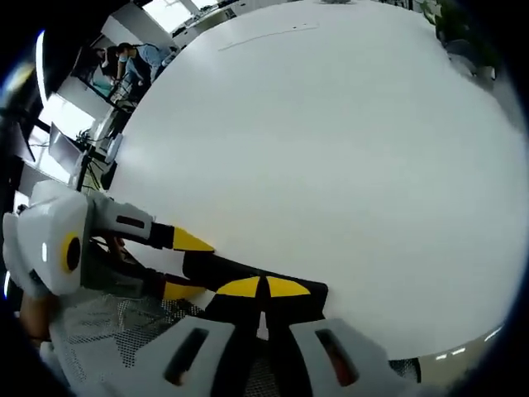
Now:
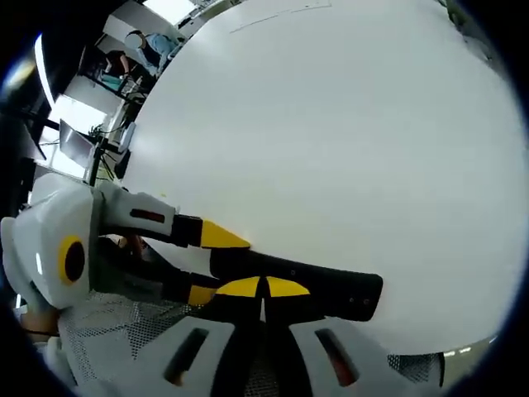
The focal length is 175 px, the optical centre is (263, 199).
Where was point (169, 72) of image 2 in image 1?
[158, 83]
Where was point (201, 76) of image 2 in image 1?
[186, 92]
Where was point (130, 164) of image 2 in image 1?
[116, 175]
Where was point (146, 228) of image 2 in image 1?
[129, 232]
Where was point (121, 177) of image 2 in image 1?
[106, 188]
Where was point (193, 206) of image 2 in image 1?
[171, 215]
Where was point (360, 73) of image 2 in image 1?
[326, 93]
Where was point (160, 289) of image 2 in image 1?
[140, 286]
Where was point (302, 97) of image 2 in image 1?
[269, 117]
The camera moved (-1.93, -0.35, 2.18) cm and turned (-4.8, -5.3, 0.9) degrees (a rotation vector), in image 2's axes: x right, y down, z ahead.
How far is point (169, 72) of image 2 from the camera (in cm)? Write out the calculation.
Same point in image 1: (158, 83)
Lens distortion: too large to triangulate
Depth by eye: about 50.1 cm
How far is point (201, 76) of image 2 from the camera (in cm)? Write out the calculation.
Same point in image 1: (186, 92)
Lens distortion: too large to triangulate
Depth by eye: about 30.8 cm
